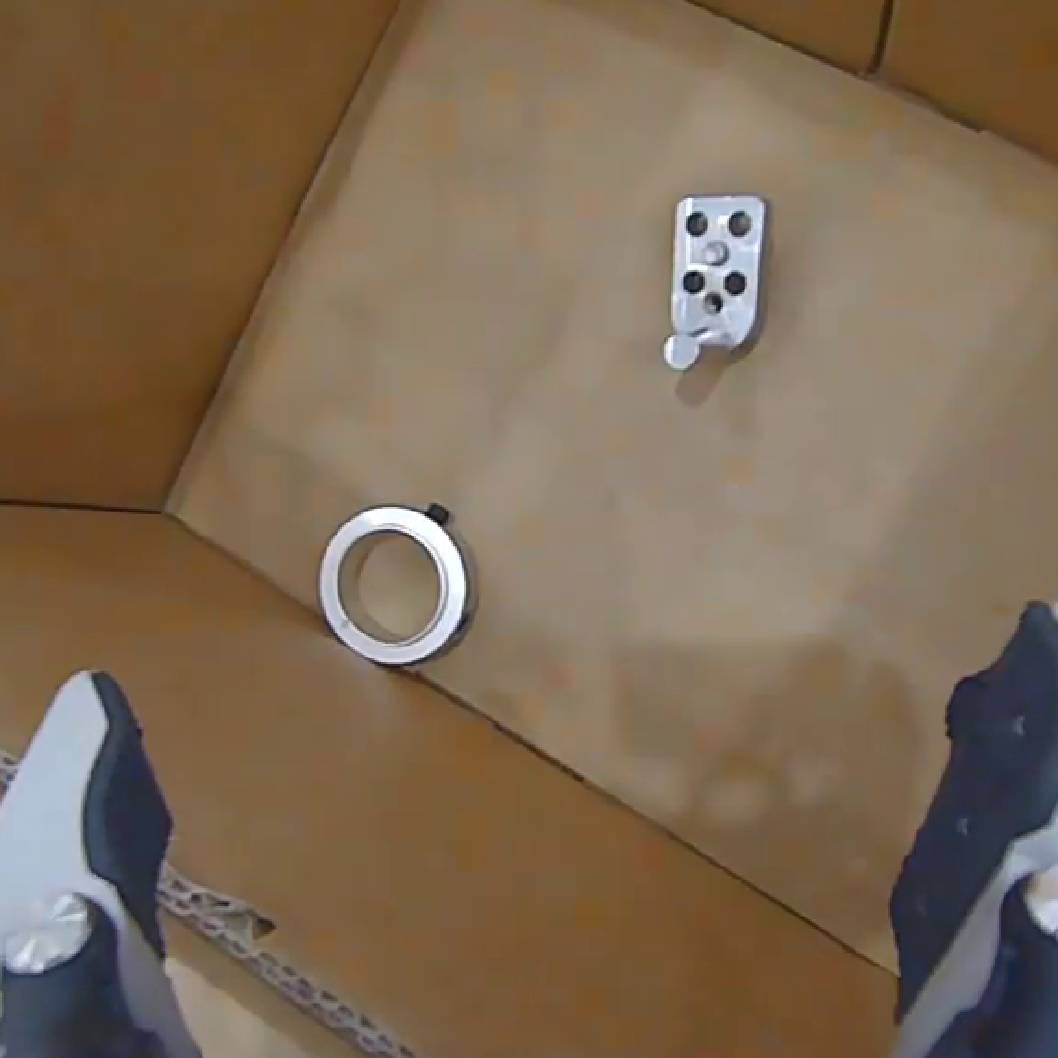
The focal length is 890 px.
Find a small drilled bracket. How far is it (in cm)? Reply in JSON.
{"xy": [716, 232], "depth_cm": 24.0}
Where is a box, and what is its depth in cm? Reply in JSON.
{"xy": [41, 150], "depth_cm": 19.8}
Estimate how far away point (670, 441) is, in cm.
26.5
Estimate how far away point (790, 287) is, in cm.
25.2
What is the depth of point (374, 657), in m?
0.278
